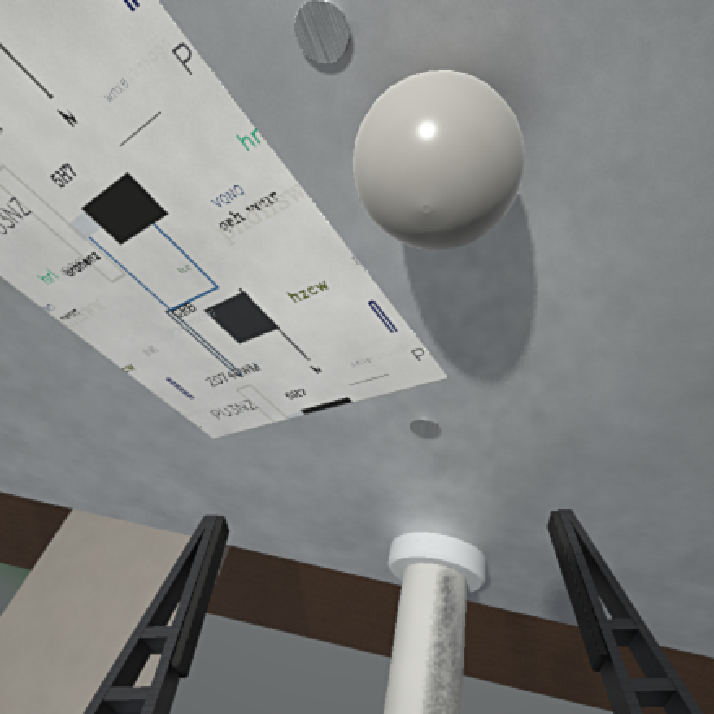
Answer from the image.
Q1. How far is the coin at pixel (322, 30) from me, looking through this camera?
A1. Roughly 158mm.

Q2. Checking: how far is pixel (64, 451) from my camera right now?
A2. Roughly 482mm.

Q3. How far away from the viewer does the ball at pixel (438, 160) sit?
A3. Roughly 131mm.

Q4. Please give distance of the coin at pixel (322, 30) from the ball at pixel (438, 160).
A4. Roughly 72mm.

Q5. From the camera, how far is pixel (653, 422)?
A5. Roughly 267mm.

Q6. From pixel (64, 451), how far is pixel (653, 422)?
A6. Roughly 493mm.

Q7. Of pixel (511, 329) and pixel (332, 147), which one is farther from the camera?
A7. Pixel (511, 329).

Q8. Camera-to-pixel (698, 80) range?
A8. Roughly 144mm.

